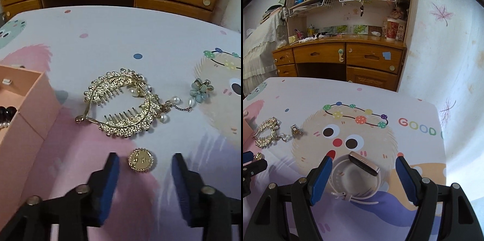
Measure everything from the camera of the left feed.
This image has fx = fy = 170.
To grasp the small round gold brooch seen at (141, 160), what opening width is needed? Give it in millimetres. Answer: 20
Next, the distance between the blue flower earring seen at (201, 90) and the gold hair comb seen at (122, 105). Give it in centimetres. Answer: 7.9
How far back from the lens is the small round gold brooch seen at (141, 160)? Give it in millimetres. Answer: 127
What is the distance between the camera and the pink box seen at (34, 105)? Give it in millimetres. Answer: 106
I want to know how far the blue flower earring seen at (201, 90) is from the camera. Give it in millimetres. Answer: 159
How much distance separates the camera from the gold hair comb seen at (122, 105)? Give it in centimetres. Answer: 15.4
